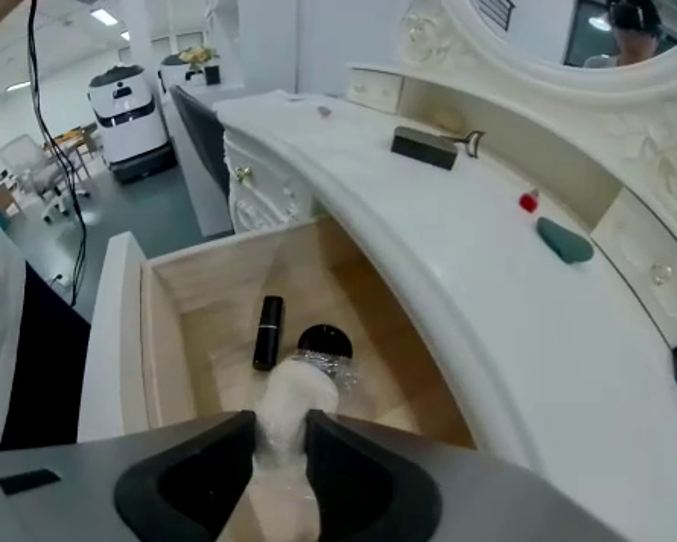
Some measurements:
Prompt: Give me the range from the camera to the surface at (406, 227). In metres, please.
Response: Roughly 0.128 m.

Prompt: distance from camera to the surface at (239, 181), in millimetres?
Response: Roughly 387 mm.

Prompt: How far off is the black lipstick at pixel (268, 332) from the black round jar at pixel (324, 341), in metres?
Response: Roughly 0.051 m.

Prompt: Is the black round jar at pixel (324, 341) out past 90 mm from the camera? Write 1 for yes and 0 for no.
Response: 1

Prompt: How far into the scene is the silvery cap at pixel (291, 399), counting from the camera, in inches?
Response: Roughly 3.9 in.

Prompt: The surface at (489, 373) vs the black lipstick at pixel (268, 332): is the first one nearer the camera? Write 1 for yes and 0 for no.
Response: 1

